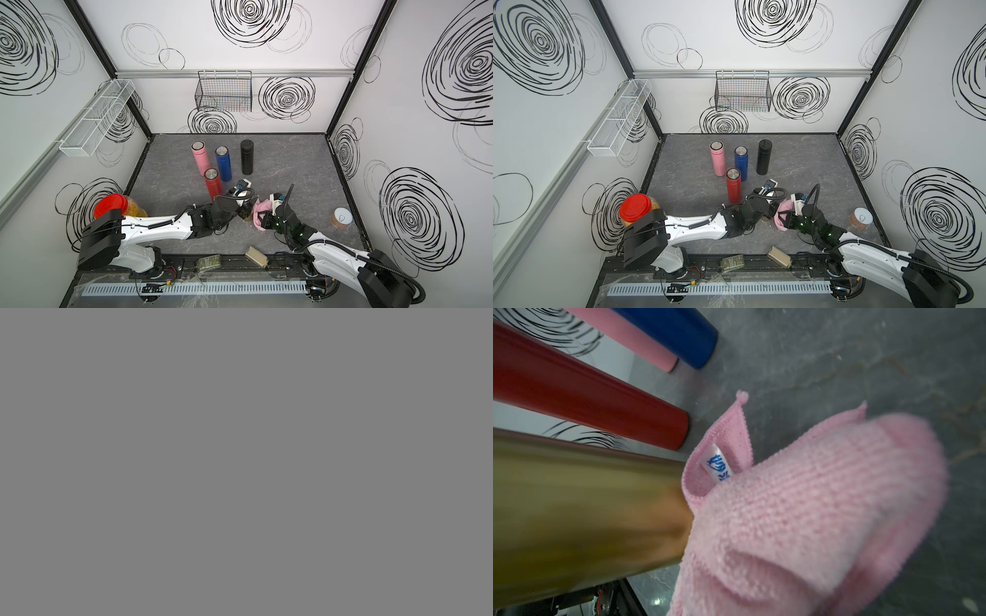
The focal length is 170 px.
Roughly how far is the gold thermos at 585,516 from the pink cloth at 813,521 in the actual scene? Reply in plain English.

I'd say 9.3 centimetres.

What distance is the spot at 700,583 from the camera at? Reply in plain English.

It's about 5.3 centimetres away.

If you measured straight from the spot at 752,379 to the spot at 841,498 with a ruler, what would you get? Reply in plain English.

My estimate is 17.1 centimetres.

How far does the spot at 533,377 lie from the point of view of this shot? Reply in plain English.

Around 15.1 centimetres.

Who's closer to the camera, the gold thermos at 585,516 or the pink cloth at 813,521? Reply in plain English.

It's the pink cloth.

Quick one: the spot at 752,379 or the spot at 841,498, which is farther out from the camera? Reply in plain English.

Farther: the spot at 752,379

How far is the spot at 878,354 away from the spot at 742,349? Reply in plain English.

Somewhere around 14.3 centimetres.

